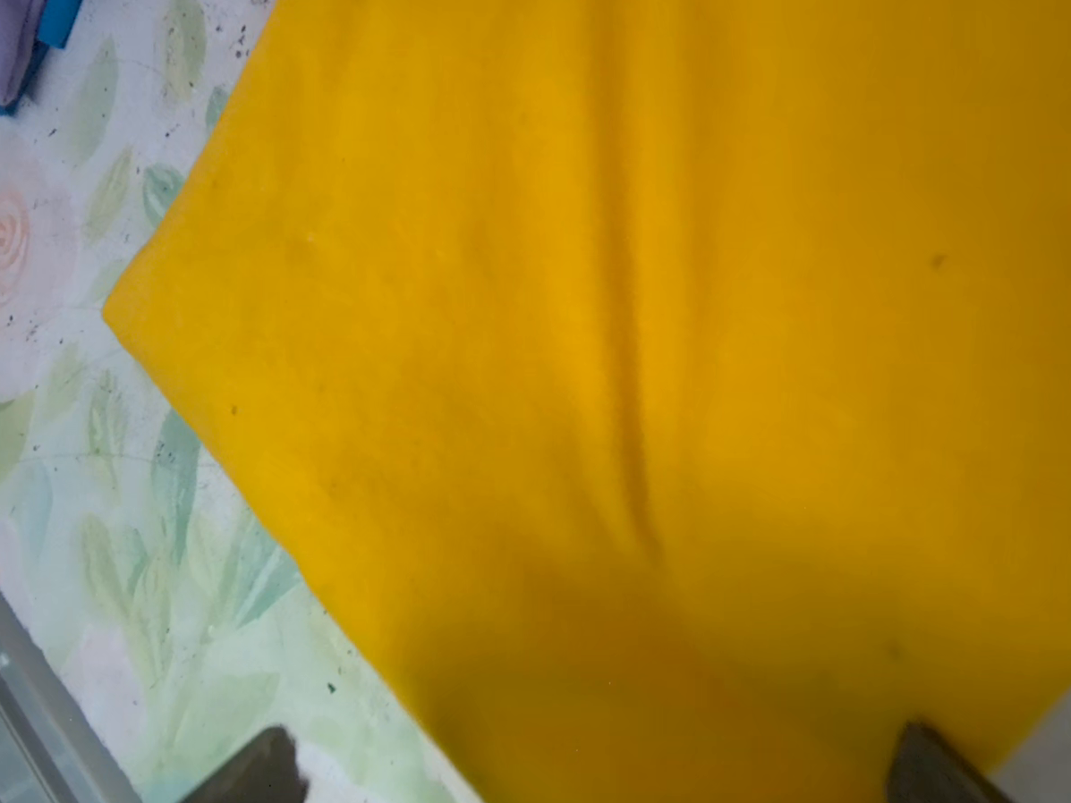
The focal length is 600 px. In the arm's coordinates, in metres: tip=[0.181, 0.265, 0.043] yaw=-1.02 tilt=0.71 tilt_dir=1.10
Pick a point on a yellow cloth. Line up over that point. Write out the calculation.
Yellow cloth: at (779, 249)
Spot straight below the gripper: (609, 736)
Error right in the picture: about 0.031 m
Error up in the picture: about 0.076 m
Picture right, in the arm's axes = (cos(yaw), sin(yaw)) = (cos(-1.02), sin(-1.02)) = (0.523, -0.852)
Picture up, in the arm's axes = (-sin(yaw), cos(yaw)) = (0.852, 0.523)
Move = error right * picture right + error up * picture up = 0.031 * (0.523, -0.852) + 0.076 * (0.852, 0.523) = (0.081, 0.013) m
Target = tip + move = (0.181, 0.265) + (0.081, 0.013) = (0.262, 0.278) m
Length of the move = sqrt(0.081^2 + 0.013^2) = 0.082 m
Lined up before moving (within 0.02 m)? 0.082 >= 0.02, so no
